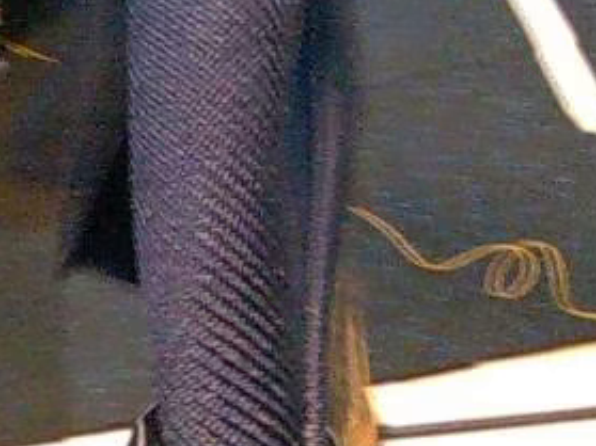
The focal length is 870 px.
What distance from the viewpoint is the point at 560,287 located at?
3.092 ft

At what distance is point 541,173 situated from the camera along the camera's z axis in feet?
3.410

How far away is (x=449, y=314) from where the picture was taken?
93.5 cm

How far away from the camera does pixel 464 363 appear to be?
896 mm

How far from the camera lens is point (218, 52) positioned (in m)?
0.079

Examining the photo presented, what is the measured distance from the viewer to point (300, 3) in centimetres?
8.3

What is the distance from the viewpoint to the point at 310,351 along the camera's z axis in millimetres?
76

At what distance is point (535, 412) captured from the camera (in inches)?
33.88

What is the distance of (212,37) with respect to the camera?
79 millimetres
